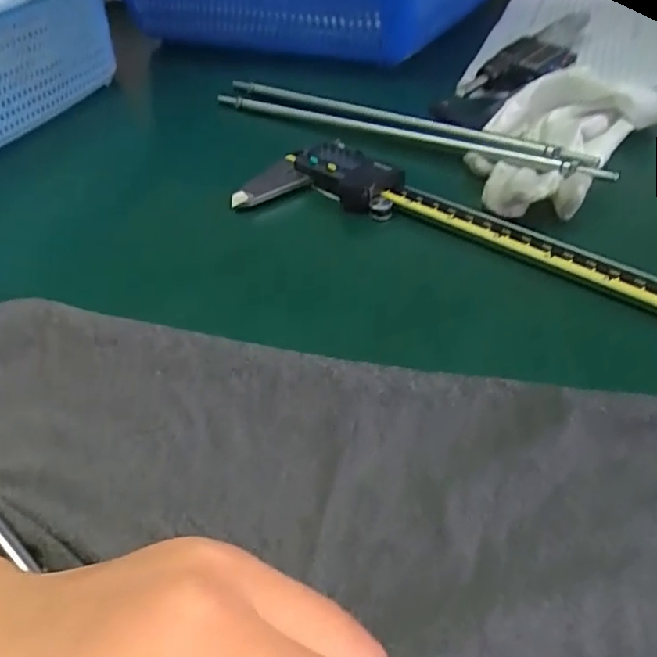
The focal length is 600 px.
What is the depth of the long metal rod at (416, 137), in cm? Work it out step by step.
Endpoints: (217, 99), (618, 178)
True size ≈ 24.4 cm
Size in pixels = √((618 - 217)² + (178 - 99)²) = 409 px
Distance = focal length · true size / size in pixels = 600 · 24.4 / 409 = 35.8 cm
